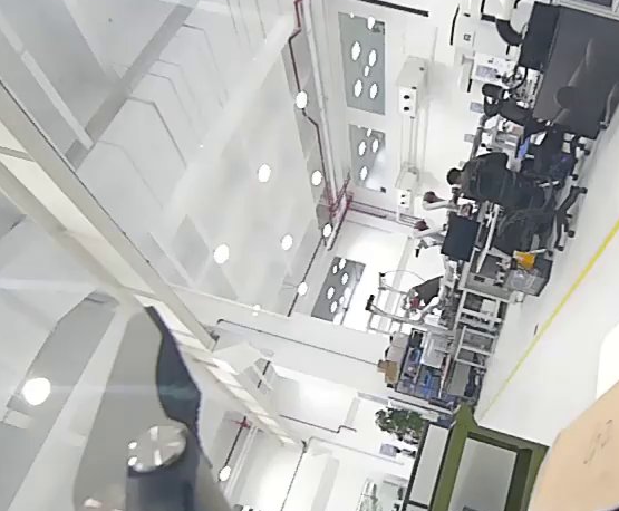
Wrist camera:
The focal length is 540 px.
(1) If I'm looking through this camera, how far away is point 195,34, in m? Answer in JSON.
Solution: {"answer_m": 4.58}
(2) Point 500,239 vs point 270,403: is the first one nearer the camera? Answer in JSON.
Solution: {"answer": true}
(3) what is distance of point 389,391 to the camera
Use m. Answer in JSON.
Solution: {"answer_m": 5.83}
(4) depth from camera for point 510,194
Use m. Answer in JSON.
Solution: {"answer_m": 4.22}
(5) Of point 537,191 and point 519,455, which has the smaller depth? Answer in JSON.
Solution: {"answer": "point 519,455"}
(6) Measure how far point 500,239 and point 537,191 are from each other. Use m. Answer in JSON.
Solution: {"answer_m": 0.50}
